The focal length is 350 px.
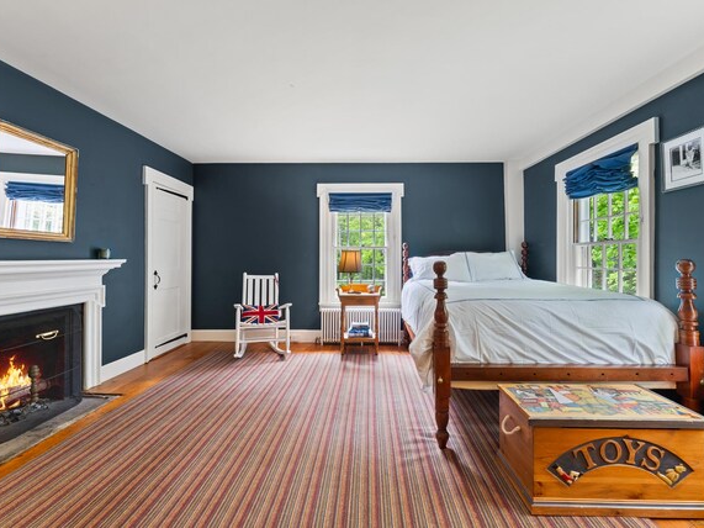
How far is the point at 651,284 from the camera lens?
8.54 feet

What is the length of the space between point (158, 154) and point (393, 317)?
344cm

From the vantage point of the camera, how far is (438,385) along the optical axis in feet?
6.63

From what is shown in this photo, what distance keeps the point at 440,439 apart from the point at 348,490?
657 mm

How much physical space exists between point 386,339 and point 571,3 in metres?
3.72

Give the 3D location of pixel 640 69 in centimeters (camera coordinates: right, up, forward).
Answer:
(204, 137, 243)

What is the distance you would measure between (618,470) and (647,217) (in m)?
2.00

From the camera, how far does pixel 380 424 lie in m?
2.41

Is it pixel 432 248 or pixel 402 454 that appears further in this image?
pixel 432 248

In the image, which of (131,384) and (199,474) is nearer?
(199,474)

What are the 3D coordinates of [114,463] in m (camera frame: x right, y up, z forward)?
(-1.32, -1.11, 2.00)

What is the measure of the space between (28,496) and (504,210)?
506cm

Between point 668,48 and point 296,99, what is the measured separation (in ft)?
8.44

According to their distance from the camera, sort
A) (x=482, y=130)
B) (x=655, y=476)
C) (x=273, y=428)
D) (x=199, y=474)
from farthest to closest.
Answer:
(x=482, y=130) > (x=273, y=428) > (x=199, y=474) > (x=655, y=476)

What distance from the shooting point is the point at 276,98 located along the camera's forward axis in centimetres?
290

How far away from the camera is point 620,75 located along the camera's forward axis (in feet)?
8.26

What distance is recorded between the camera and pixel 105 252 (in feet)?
10.4

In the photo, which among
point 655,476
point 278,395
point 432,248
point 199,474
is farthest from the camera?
point 432,248

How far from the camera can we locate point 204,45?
7.24 feet

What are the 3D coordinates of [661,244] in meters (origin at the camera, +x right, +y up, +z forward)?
(2.30, 0.14, 2.55)

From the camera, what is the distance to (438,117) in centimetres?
327

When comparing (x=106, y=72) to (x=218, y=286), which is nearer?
(x=106, y=72)

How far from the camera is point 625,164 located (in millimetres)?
2866
